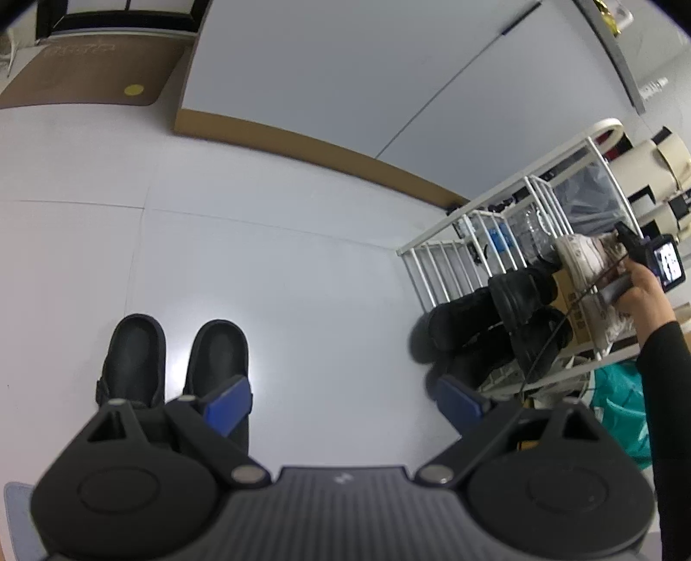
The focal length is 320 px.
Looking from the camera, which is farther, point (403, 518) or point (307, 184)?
point (307, 184)

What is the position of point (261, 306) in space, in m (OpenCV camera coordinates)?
(-0.151, 0.004, 0.587)

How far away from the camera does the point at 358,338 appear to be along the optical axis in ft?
2.218

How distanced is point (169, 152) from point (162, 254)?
260 mm

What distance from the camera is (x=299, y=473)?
0.060 m

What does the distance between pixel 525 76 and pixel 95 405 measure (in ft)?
3.410

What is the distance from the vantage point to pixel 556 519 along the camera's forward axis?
0.039 m

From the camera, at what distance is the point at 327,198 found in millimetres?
760

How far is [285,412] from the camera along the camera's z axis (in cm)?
54.3

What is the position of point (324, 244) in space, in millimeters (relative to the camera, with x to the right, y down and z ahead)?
(-41, -136, 709)

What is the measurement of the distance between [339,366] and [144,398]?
37.4 cm

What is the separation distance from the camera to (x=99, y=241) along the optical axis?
45.4cm

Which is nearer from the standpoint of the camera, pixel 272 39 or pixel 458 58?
pixel 272 39

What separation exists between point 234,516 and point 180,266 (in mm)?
566

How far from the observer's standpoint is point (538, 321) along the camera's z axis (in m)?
0.570

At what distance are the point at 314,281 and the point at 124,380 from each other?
417mm

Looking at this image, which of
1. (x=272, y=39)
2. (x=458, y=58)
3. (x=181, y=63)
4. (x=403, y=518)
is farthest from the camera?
(x=181, y=63)

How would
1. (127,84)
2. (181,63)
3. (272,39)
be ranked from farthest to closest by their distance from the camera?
(181,63) > (127,84) > (272,39)

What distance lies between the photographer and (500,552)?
0.036 meters

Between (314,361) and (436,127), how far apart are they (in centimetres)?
60.6

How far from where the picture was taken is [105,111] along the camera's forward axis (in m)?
0.510

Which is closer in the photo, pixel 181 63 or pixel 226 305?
pixel 226 305

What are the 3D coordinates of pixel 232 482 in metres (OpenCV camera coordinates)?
(-0.023, 0.038, 0.058)
